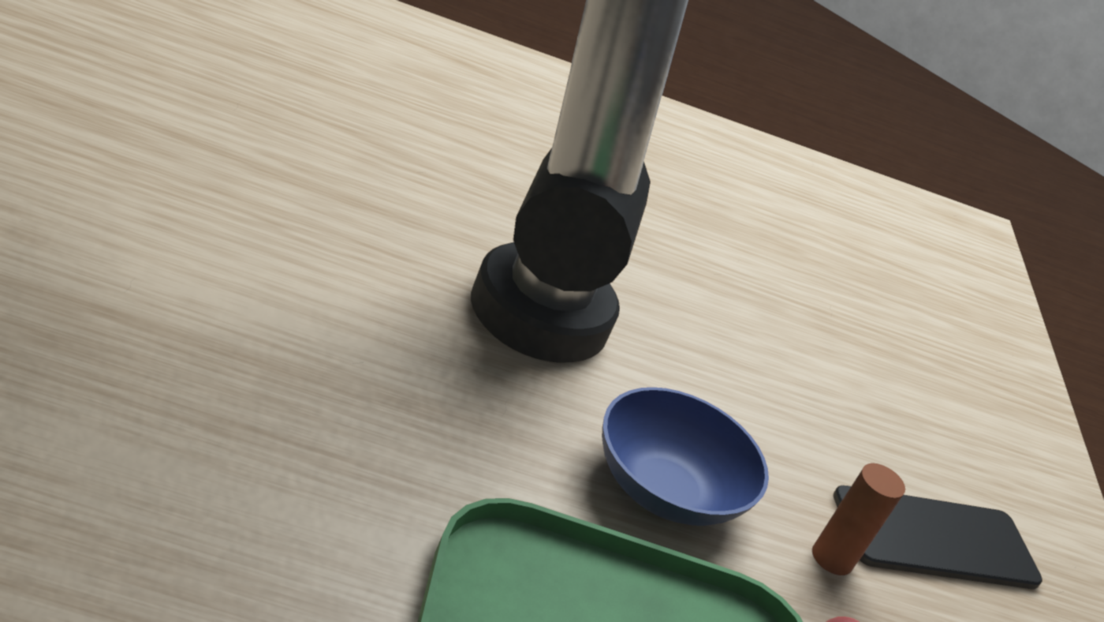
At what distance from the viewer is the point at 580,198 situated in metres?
1.02

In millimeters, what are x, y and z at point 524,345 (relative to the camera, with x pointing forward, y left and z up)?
(1083, 21, -26)

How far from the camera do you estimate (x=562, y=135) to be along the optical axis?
102.5cm

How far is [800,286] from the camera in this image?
1.31 meters

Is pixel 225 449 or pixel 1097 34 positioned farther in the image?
pixel 1097 34

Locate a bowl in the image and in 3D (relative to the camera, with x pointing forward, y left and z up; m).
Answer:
(682,456), at (1.052, -0.096, -0.107)

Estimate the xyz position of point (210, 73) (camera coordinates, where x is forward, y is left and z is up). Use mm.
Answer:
(1259, 301, 209)

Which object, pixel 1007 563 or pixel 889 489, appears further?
pixel 1007 563

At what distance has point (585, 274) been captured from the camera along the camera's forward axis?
105.1 centimetres

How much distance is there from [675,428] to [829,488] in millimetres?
135

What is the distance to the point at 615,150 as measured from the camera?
3.317 feet

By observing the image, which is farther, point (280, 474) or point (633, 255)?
point (633, 255)

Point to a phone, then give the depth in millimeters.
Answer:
[951,542], 1074 millimeters

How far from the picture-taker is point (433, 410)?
3.303 ft

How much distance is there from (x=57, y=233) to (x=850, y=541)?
0.60 meters

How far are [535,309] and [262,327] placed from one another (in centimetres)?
20.6

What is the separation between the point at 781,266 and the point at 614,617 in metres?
0.52

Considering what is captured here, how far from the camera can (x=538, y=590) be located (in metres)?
0.90

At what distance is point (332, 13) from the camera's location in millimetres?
1426
